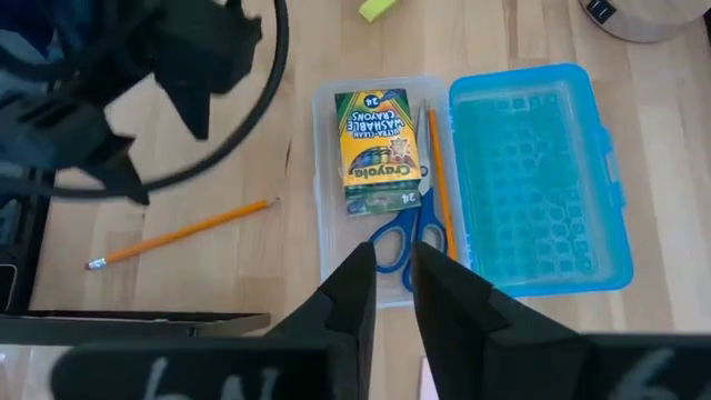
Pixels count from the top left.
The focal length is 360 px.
Is the orange pencil at (441,179) to the gripper's left or to its right?
Answer:
right
whats the distance to the yellow-green crayon box at (382,151) from the gripper fingers
(in mm) Roughly is fine. Just the number.
Answer:
232
Along the line the hand is pointing, how far ahead of the fingertips does the orange pencil at (441,179) lie? (in mm) Roughly is fine. Just the number.
Answer:
241
